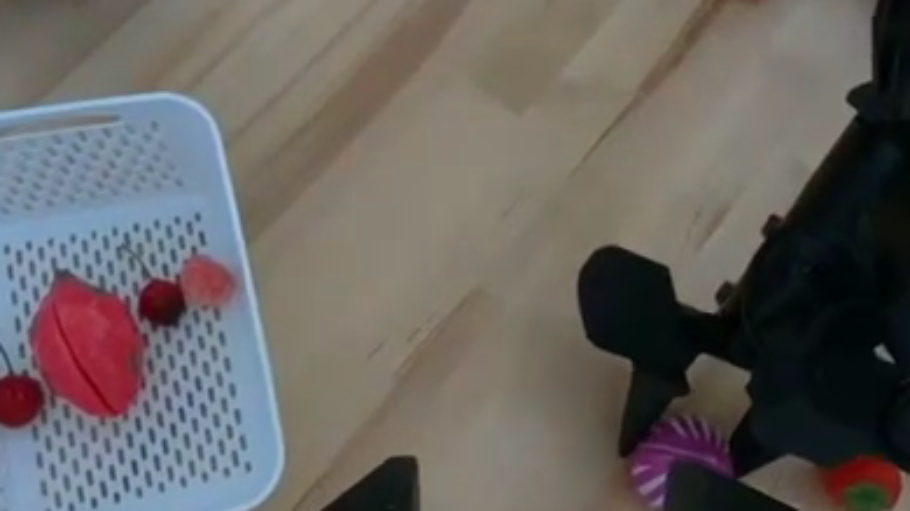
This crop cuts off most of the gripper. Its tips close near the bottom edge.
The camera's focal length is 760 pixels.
fingertips → the white perforated container at (x=201, y=432)	32.1 centimetres.
